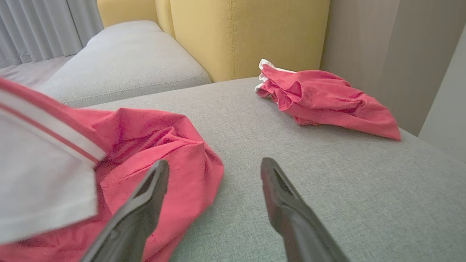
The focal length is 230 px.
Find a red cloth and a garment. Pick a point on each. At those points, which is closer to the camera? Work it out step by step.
Red cloth: pixel (315, 96), depth: about 27.4 cm
Garment: pixel (37, 165), depth: about 16.9 cm
Depths: 16.9 < 27.4
Closer to the camera: garment
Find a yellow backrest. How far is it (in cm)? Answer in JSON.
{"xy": [247, 15], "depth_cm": 56.6}
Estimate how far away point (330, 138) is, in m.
0.283
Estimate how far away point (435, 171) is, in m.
0.231
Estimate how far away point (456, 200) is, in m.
0.200
